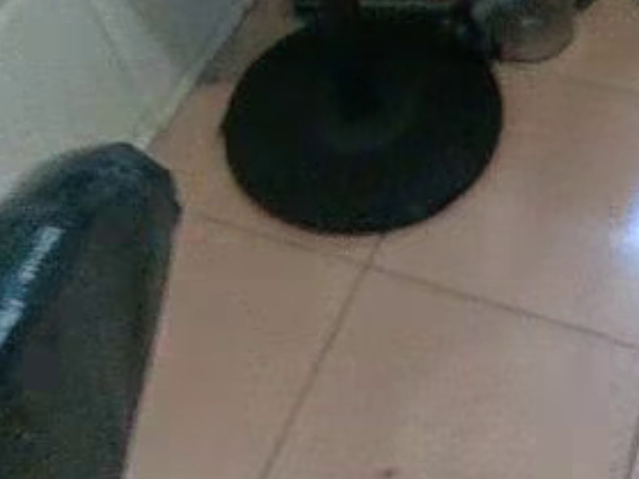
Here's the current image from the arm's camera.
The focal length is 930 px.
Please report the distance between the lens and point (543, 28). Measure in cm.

93.0 centimetres.

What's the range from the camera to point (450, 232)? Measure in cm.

88.3 centimetres.

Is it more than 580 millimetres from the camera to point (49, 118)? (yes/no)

Yes.

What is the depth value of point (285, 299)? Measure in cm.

88.7 centimetres.

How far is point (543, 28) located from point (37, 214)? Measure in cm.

91.2 centimetres.

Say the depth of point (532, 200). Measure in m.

0.881 metres.

